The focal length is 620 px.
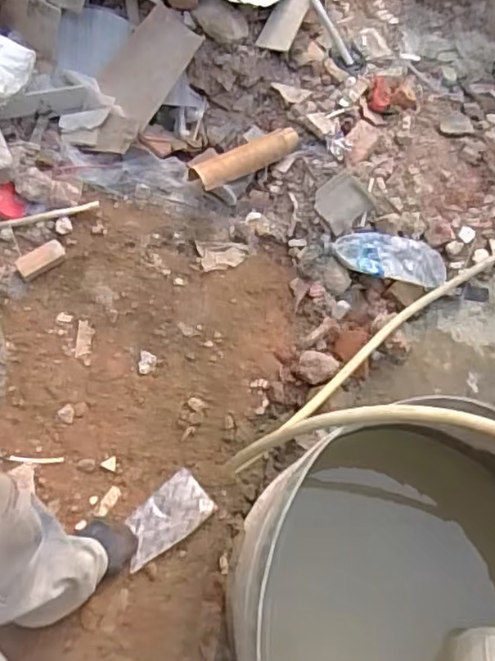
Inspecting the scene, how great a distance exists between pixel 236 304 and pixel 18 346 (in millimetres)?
499

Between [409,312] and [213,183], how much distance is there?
0.57 metres

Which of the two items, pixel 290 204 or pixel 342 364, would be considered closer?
pixel 342 364

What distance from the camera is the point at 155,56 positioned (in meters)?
1.50

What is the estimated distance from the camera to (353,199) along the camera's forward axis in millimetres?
1479

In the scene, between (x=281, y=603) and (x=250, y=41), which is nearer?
(x=281, y=603)

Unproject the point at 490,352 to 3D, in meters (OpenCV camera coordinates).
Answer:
(0.554, 0.039, 1.453)

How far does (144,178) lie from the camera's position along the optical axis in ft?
5.05

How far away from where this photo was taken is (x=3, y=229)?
1440mm

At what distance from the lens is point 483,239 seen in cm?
154.7

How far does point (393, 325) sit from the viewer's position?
1.39 metres

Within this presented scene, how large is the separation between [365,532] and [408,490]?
127 millimetres

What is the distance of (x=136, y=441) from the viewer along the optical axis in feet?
4.46

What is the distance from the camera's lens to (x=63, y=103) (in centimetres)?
148.2

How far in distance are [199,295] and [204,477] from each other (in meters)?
0.40

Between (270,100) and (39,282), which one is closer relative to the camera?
(39,282)

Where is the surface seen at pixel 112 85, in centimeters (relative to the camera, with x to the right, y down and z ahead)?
(-35.3, -64.0, 151.7)

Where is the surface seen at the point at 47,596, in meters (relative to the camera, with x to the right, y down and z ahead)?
(-0.329, 0.421, 1.100)

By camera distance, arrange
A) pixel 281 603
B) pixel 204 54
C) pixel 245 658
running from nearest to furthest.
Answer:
pixel 245 658 → pixel 281 603 → pixel 204 54

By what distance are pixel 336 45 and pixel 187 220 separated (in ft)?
2.26

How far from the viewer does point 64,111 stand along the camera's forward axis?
1492 mm

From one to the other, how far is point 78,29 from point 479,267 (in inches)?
46.88

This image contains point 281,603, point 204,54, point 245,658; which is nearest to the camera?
point 245,658
